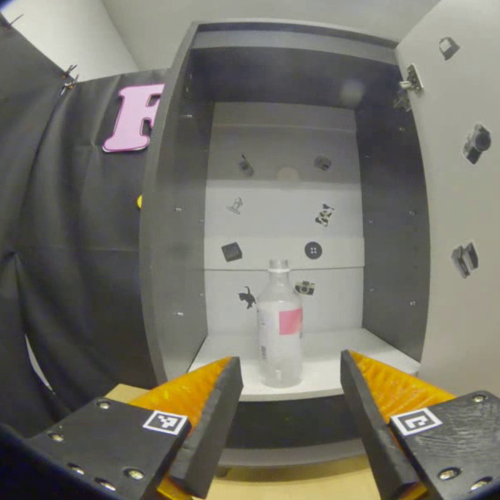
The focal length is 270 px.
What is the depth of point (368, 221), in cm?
56.1
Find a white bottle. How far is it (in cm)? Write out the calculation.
Location: (279, 303)
Opposite edges: (258, 323), (302, 323)
Size in the image = 302 - 258 = 44 px
True size ≈ 5.3 cm
Depth = focal length · true size / size in the image = 270 · 5.3 / 44 = 32.5 cm
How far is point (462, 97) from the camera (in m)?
0.236
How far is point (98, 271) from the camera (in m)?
0.638
